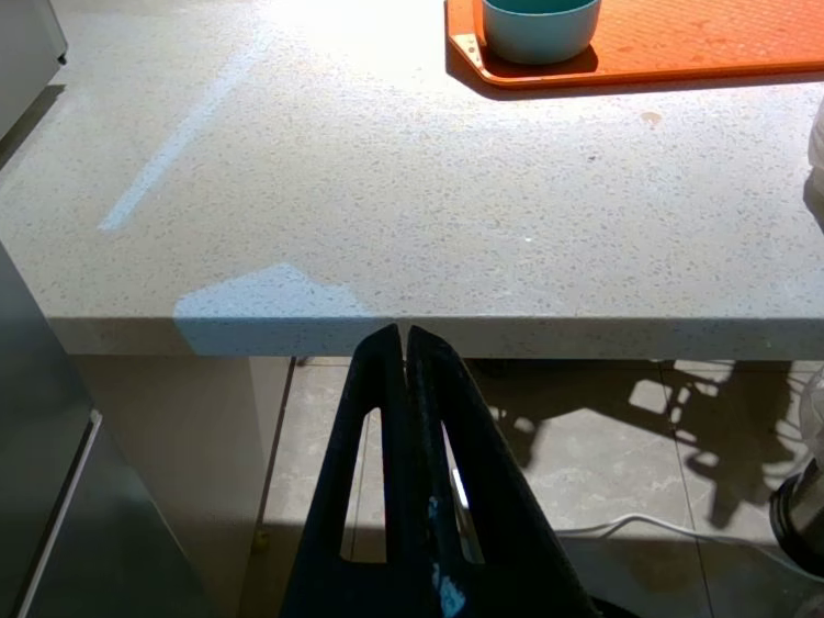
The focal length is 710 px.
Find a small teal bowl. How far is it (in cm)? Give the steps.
Position in the image: (548, 15)
Edge pixels: (484, 19), (597, 19)
Apparent size = 597 - 484 = 113 px
True size: about 9.9 cm
Distance = focal length * true size / apparent size = 710 * 9.9 / 113 = 62.2 cm
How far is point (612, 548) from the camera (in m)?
1.188
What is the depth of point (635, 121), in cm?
58.6
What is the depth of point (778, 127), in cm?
55.8
